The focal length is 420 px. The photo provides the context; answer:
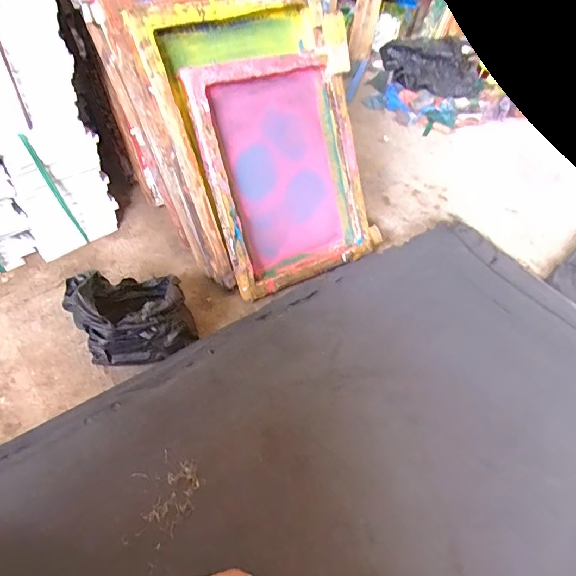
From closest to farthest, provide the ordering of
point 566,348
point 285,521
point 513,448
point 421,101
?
point 285,521, point 513,448, point 566,348, point 421,101

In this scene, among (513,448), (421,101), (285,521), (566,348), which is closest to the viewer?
(285,521)

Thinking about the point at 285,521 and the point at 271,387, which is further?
the point at 271,387

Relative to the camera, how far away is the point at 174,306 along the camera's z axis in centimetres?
63.3

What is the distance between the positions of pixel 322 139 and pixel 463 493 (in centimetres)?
62.3

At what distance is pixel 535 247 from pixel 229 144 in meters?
0.693

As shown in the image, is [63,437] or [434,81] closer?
[63,437]

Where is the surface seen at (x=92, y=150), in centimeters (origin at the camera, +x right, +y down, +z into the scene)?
(-35.9, -25.3, 77.1)

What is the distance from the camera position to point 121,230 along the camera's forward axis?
868 mm

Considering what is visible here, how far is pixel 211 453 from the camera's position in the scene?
0.540 m

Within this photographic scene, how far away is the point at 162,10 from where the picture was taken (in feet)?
1.977

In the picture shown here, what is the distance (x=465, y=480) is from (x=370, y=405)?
154 mm

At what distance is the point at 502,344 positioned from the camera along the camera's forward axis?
67.6 centimetres

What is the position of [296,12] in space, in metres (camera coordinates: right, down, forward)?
(0.014, -0.463, 0.704)

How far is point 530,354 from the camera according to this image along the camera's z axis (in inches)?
26.44

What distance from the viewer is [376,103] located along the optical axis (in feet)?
4.102

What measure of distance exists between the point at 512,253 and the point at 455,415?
472 millimetres

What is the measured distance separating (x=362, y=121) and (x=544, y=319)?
730 millimetres

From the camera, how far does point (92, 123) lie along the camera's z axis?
749 millimetres

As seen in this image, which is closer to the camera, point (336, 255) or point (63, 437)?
point (63, 437)

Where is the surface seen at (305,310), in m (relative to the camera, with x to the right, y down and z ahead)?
(0.028, 0.036, 0.675)

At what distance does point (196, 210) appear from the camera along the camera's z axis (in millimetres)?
713

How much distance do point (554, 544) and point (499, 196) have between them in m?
0.745
